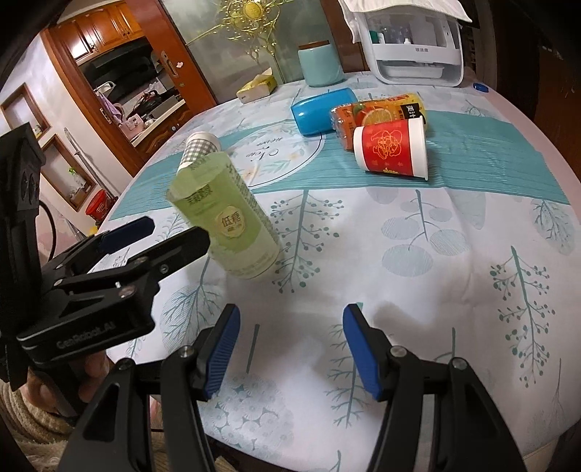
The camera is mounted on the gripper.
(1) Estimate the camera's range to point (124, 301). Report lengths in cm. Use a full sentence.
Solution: Point (124, 301) lies at roughly 6.5 cm from the camera.
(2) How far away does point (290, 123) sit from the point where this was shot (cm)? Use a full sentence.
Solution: Looking through the camera, point (290, 123) is about 37.8 cm away.
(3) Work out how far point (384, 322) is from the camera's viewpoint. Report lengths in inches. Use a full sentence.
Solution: The camera sees point (384, 322) at a depth of 5.8 in.
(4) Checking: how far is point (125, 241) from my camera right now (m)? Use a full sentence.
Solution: The estimated depth of point (125, 241) from the camera is 0.155 m.
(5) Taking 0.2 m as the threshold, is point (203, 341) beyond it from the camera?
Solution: no
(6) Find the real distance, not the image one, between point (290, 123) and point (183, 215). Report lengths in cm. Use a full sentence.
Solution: The estimated distance from point (183, 215) to point (290, 123) is 33.0 cm.
